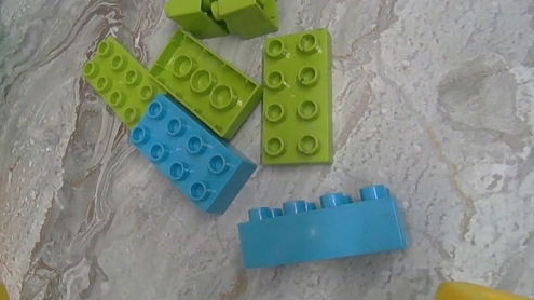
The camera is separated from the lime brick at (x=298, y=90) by 19.9 centimeters.
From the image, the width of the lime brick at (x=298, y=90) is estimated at 3.2 centimeters.
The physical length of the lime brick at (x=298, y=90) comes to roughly 6.3 centimeters.
